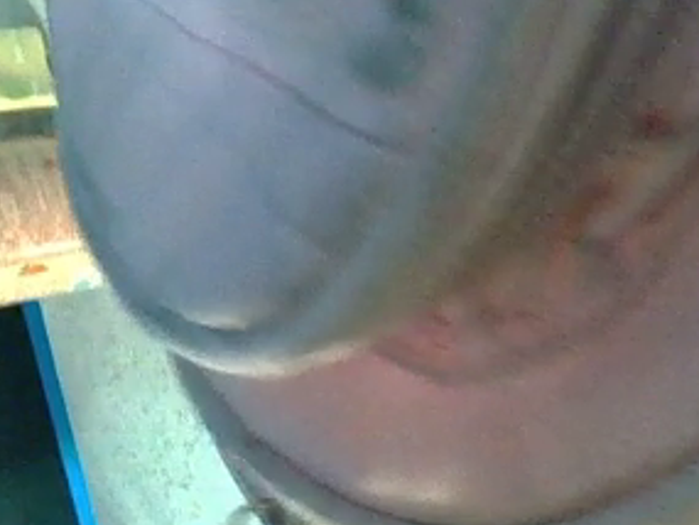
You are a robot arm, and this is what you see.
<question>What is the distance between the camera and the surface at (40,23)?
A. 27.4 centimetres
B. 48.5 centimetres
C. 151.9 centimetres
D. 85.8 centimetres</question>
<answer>B</answer>
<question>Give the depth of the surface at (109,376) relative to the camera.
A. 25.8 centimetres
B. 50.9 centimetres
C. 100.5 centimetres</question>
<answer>B</answer>
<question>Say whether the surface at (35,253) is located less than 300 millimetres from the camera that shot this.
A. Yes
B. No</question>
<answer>B</answer>
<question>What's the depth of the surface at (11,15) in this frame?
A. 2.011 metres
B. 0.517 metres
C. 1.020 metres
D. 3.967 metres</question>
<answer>B</answer>
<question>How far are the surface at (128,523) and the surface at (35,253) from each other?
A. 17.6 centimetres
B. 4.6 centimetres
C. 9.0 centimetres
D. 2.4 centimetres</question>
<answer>A</answer>
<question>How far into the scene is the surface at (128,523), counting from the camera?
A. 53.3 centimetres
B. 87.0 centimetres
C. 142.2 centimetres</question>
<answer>A</answer>
